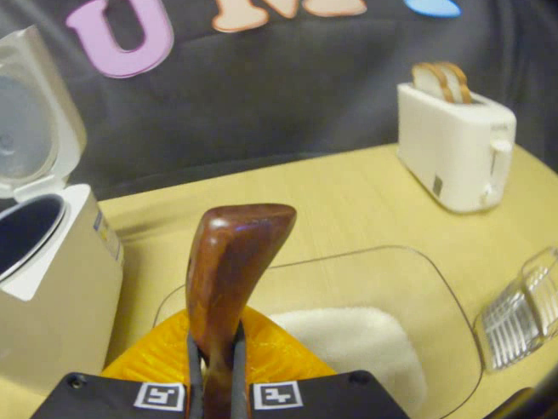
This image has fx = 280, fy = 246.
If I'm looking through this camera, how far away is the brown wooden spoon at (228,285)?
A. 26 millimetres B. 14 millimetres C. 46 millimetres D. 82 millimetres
D
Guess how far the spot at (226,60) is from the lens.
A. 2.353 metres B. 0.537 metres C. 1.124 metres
B
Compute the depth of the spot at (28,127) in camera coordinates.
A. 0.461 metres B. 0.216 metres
B
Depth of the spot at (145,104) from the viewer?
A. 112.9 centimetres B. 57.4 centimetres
B
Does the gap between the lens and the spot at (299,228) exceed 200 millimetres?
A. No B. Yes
B
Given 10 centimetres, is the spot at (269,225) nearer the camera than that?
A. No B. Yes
B
